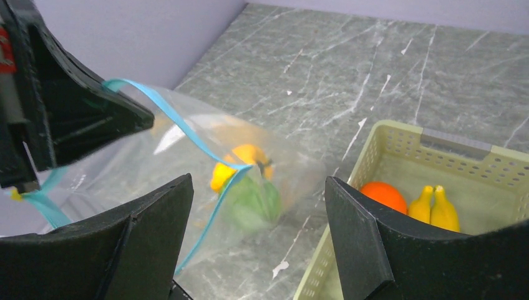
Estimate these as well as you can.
**Hit the basket at (413,156) from its right side, as seen in the image: would it move toward the picture's middle?
A. yes
B. no**
A

**If the orange ball were dragged vertically to the bottom of the photo, would the bottom-left quarter contain it?
A. no
B. yes**
A

**Does the right side of the frame lie nearer to the orange ball than the left side does?
A. no
B. yes**
B

